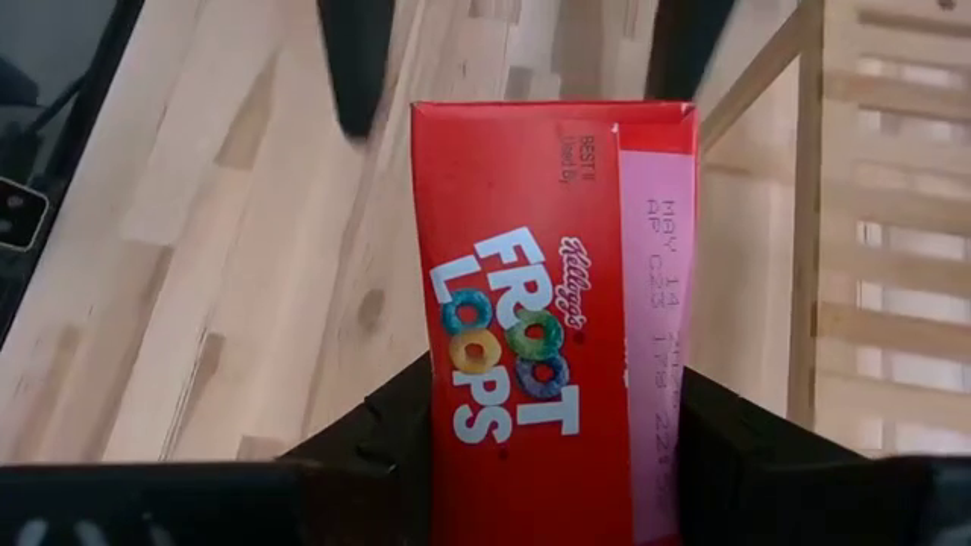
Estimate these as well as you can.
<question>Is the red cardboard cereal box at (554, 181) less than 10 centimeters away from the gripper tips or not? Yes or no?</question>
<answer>Yes.</answer>
